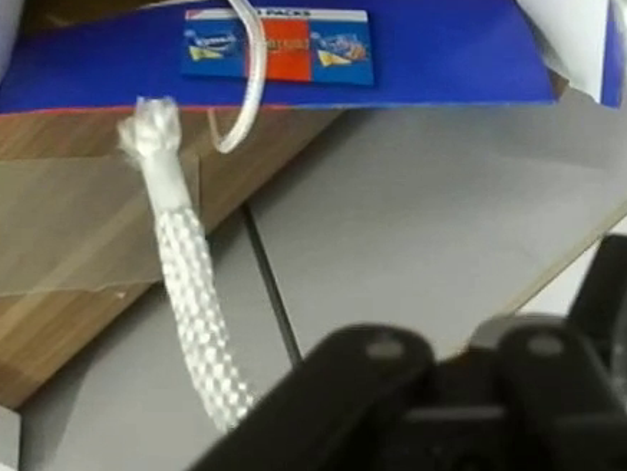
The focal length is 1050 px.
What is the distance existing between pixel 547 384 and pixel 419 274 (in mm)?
462

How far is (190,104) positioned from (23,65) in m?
0.073

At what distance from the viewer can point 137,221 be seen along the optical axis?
70.4 centimetres

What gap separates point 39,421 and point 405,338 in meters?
0.667

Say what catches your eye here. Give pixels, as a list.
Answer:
- thinner white rope [254,63]

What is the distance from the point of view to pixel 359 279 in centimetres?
61.3

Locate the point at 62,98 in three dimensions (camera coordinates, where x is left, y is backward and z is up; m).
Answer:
(0.095, -0.424, 0.054)

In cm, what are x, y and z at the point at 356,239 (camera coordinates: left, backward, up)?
(-2.7, -64.3, -0.2)

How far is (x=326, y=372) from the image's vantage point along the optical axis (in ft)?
0.396

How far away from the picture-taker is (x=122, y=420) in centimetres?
69.1

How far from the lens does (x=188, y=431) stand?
0.633 meters

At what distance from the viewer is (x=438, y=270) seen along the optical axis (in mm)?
567

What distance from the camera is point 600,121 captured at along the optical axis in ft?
1.807

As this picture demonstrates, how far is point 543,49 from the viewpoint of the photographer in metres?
0.481
